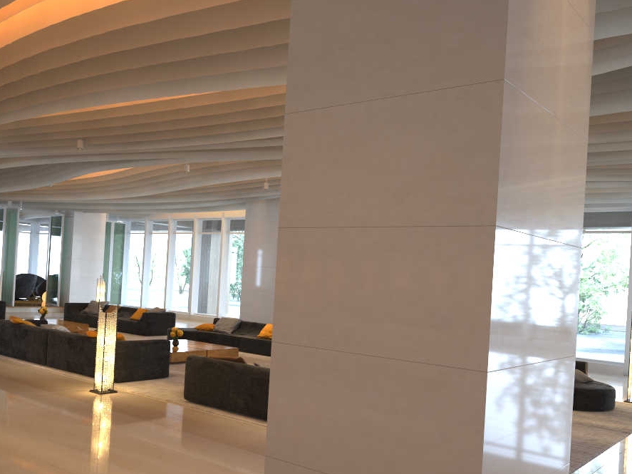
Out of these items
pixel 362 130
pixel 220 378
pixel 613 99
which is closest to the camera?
pixel 362 130

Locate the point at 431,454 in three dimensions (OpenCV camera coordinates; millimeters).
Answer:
(518, 975, 2774)

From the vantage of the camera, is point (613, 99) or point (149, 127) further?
point (149, 127)

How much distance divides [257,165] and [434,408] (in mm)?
9551

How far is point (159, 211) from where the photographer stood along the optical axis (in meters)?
20.5

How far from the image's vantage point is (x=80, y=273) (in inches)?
870

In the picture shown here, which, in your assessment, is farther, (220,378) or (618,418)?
(618,418)

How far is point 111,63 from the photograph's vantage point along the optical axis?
22.4ft

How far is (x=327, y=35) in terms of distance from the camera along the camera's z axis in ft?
11.1

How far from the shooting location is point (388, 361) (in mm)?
2959

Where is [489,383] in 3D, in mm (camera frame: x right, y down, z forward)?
(747, 630, 2673)

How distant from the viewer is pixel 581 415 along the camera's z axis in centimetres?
824

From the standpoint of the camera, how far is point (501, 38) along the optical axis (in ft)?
9.07

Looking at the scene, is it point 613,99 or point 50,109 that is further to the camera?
point 50,109

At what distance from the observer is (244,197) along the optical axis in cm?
1536

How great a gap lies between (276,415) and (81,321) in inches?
589

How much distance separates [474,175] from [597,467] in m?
4.33

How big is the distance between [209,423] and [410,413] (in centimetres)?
429

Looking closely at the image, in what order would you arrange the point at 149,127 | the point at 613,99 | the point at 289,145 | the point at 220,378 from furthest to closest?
the point at 149,127 → the point at 220,378 → the point at 613,99 → the point at 289,145

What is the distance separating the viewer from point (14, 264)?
2063 centimetres

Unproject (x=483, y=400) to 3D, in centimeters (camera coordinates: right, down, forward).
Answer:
(71, 70, 265)

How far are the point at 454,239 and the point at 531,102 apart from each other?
773 millimetres

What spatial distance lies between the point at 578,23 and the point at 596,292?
11333 millimetres
